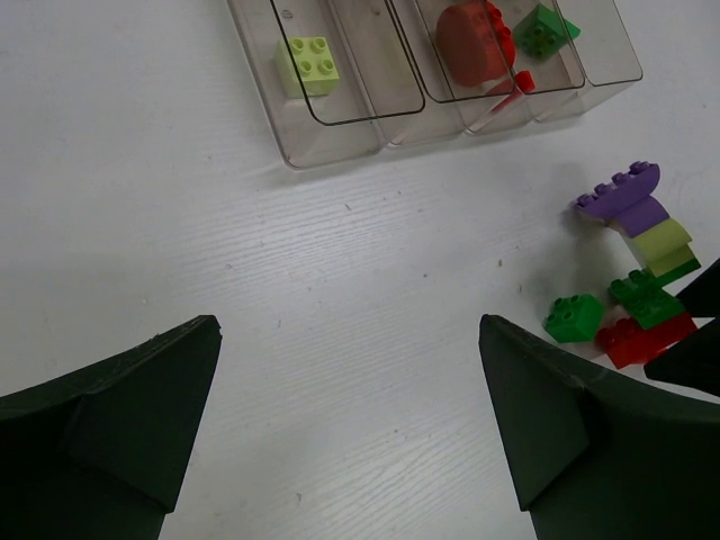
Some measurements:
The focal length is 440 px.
### Scanning the image column by column from left to right, which do you reach first, the green brick at <538, 36> or the green lego at <313, 61>?
The green lego

### If something is placed just right of the green lego at <313, 61> in the picture, is it on the side of the green lego at <313, 61> that faces the green brick at <538, 36>?
Yes

